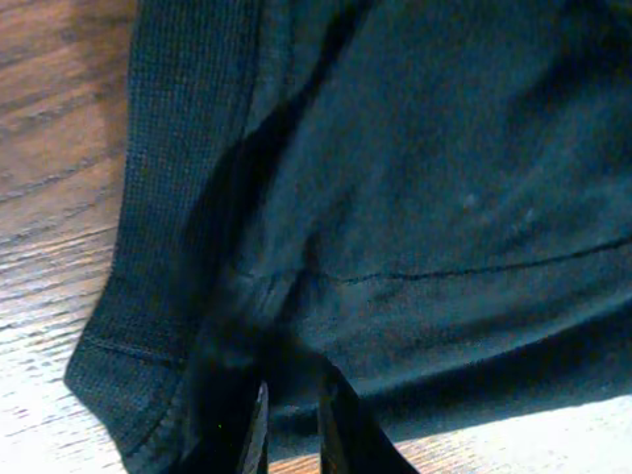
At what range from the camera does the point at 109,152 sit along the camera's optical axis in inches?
2.86

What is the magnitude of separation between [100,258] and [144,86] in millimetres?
33

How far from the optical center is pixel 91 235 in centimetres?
7.7

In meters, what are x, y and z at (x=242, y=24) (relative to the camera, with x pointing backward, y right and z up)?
(-0.071, -0.012, 0.036)

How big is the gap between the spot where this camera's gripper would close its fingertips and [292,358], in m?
0.007

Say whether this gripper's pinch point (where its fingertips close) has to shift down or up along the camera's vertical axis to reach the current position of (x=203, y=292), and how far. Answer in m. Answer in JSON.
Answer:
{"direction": "up", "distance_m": 0.023}

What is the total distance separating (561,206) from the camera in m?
0.10

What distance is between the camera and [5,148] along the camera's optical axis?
6.8 cm

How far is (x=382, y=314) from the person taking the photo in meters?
0.10

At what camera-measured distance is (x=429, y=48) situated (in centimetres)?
8.3

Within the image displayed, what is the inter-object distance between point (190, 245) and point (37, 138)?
0.103 feet

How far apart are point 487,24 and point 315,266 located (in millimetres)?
59

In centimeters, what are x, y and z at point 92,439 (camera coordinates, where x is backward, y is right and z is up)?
(-9.1, -4.9, -4.5)

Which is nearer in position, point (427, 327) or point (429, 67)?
point (429, 67)

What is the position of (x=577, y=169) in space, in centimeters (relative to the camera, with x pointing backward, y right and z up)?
(-10.0, 6.0, 1.6)

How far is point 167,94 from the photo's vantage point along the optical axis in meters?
0.07

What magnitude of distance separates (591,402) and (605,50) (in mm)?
103

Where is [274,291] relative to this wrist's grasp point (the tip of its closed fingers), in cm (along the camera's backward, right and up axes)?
(0.6, -0.3, 2.2)

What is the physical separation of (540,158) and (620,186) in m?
0.03

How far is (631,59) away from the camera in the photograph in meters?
0.10

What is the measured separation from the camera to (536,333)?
11.8 centimetres

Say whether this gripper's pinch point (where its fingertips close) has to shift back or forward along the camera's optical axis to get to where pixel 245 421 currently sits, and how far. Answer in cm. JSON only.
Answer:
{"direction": "back", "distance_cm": 2.6}

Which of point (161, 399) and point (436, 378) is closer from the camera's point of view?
point (161, 399)

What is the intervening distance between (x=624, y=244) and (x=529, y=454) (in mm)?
73

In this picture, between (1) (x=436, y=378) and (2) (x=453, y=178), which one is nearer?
(2) (x=453, y=178)
